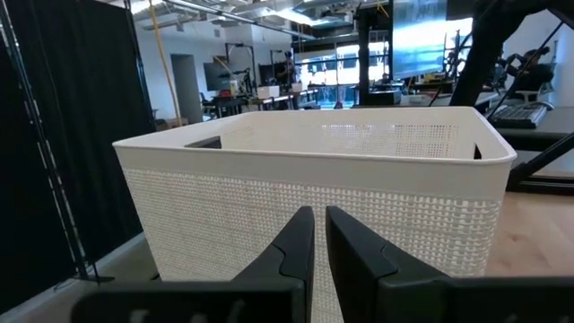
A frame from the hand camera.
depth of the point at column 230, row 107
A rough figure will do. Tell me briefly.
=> Somewhere near 377 centimetres.
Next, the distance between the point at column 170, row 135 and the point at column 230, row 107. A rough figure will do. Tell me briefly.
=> Roughly 351 centimetres.
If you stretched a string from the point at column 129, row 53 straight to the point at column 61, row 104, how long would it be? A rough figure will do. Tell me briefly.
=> Around 56 centimetres, point to point.
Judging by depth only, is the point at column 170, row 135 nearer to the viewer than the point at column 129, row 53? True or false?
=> True
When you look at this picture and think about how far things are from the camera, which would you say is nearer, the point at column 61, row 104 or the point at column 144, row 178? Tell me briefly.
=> Looks like the point at column 144, row 178.
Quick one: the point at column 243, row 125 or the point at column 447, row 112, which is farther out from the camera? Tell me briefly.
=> It's the point at column 243, row 125.
